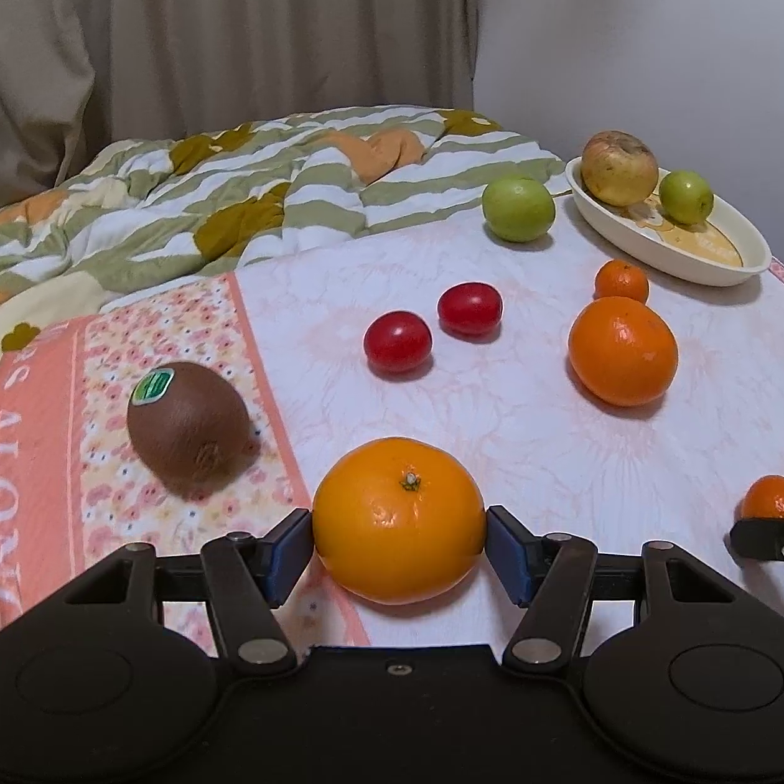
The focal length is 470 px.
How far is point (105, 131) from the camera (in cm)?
90.4
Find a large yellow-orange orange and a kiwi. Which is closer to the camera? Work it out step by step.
Large yellow-orange orange: pixel (399, 495), depth ≈ 13.4 cm
Kiwi: pixel (187, 429), depth ≈ 17.1 cm
Depths: 13.4 < 17.1
Answer: large yellow-orange orange
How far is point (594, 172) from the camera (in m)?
0.334
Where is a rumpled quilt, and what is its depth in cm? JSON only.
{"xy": [183, 215], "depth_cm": 66.6}
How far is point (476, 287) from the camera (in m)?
0.243
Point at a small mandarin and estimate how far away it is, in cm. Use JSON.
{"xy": [621, 281], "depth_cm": 25.6}
